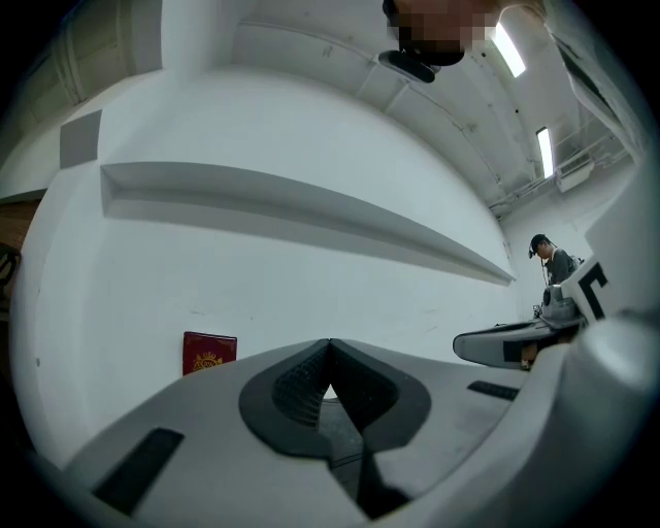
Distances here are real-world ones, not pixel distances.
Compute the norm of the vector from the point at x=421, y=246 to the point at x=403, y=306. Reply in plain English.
It's about 0.423 meters.
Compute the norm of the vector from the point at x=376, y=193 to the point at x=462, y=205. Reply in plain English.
It's about 1.232 meters.
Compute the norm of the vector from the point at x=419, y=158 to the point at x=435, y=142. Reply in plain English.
It's about 1.211 meters.
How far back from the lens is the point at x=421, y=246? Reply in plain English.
I'd say 0.889 meters.
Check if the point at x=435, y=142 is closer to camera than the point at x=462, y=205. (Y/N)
N
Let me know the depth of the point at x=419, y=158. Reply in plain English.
Estimated at 1.025 meters.
